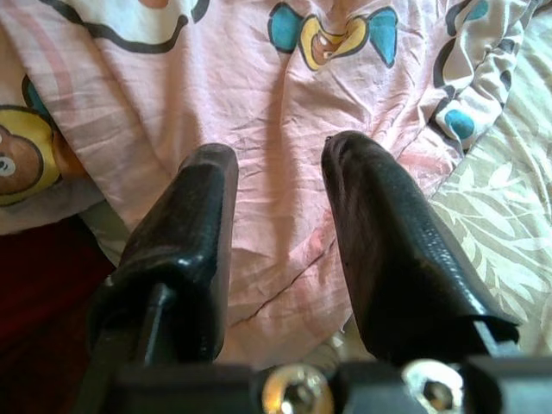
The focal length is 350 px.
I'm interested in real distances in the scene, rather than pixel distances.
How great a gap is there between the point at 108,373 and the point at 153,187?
0.722ft

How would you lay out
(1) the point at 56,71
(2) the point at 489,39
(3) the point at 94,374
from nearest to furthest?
1. (3) the point at 94,374
2. (1) the point at 56,71
3. (2) the point at 489,39

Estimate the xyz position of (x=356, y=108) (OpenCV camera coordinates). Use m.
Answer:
(0.070, -0.080, 0.288)

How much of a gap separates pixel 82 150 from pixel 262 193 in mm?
137

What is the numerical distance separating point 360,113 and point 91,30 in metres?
0.22

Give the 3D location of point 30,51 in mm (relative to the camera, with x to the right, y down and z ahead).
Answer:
(-170, -106, 241)

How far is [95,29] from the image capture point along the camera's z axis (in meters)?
0.25

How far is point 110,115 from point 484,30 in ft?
1.16

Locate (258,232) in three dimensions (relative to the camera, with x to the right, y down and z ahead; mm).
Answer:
(-11, 22, 263)

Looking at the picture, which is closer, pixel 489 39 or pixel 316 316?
pixel 316 316

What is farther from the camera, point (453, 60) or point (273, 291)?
point (453, 60)

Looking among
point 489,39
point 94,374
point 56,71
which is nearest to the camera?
point 94,374

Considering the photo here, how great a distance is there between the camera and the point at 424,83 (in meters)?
0.32

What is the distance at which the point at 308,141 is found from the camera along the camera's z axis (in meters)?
0.28

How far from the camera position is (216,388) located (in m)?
0.05

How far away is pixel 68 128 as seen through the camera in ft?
0.81

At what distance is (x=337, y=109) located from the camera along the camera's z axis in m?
0.29

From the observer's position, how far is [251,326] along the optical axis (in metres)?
0.26

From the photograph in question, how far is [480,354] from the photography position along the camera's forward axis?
2.61 inches

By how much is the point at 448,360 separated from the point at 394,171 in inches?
1.68

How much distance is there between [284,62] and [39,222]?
268 mm

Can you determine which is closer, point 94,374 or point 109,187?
point 94,374

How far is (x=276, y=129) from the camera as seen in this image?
0.28 meters
